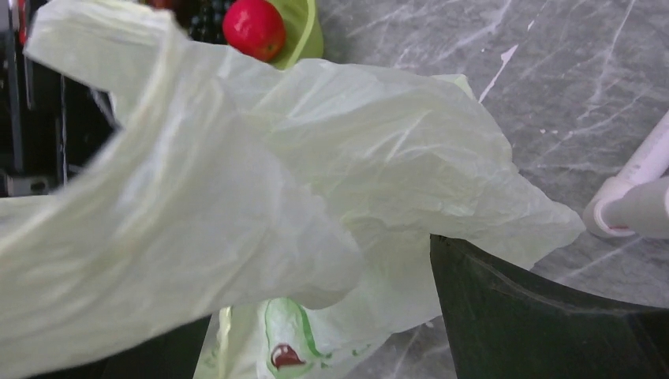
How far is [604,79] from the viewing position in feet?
1.070

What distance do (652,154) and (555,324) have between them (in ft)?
1.043

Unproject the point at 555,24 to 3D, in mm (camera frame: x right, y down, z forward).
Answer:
(222, -169, 350)

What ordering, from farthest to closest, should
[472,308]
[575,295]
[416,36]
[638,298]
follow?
[416,36] > [638,298] > [472,308] > [575,295]

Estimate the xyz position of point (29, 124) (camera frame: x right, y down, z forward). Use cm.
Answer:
(-15.1, -3.1, 16.4)

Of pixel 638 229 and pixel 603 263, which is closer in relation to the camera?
pixel 638 229

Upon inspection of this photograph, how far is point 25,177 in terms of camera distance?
16.9 cm

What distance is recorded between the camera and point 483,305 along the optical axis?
0.303 feet

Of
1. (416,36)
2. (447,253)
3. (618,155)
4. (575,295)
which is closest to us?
(575,295)

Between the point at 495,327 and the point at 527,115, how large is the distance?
1.060 feet

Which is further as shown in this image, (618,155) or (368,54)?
(368,54)

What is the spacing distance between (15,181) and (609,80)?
458mm

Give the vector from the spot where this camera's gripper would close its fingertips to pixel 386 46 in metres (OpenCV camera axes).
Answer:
(0.062, -0.194, 0.273)

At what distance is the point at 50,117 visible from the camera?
0.552ft

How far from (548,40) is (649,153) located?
14.7cm

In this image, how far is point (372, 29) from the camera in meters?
0.433

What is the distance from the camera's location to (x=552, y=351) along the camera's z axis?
62 millimetres

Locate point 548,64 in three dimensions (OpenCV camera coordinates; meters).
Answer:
(0.213, -0.126, 0.347)

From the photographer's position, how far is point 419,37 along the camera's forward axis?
40.7 cm

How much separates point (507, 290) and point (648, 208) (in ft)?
0.516

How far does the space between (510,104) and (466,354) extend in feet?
1.047

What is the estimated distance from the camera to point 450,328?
0.120 m

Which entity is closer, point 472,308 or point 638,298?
point 472,308

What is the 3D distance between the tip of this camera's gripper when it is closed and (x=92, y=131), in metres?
0.134

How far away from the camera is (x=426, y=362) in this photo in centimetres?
35.0

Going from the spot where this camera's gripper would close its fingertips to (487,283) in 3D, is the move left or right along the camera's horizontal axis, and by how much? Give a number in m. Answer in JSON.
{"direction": "right", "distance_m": 0.044}

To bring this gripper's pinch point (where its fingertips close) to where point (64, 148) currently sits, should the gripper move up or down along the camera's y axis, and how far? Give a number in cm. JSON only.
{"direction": "up", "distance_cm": 3.8}
